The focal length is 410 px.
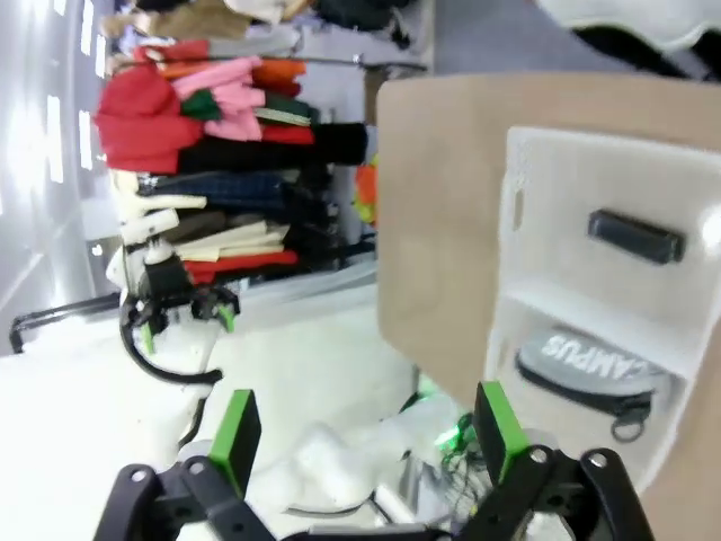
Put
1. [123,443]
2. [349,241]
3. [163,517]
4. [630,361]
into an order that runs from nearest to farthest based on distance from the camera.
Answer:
[163,517] → [630,361] → [123,443] → [349,241]

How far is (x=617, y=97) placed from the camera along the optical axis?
379 mm

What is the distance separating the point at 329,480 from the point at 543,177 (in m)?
0.710

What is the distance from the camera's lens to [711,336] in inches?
12.94

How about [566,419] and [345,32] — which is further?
[345,32]

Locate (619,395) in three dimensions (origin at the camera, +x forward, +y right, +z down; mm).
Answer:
(367, 275, 126)

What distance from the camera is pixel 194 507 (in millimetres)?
87

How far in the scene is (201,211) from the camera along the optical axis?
5.285ft

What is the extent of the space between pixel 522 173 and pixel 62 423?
196.6cm

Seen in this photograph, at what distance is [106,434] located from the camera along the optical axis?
1.517 meters

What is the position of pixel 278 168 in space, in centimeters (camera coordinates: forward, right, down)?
(169.3, -36.0, -46.7)

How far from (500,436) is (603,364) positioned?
41.9 centimetres

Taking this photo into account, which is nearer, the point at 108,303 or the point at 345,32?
the point at 108,303

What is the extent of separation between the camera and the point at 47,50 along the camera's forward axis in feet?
9.892

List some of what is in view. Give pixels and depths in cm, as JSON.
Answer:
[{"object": "pouch", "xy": [590, 366], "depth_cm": 44.3}, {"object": "stapler", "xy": [638, 234], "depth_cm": 36.3}]

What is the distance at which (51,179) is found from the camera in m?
3.444

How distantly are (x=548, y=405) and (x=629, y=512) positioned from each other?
1.859ft

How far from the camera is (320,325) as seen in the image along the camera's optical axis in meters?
1.904
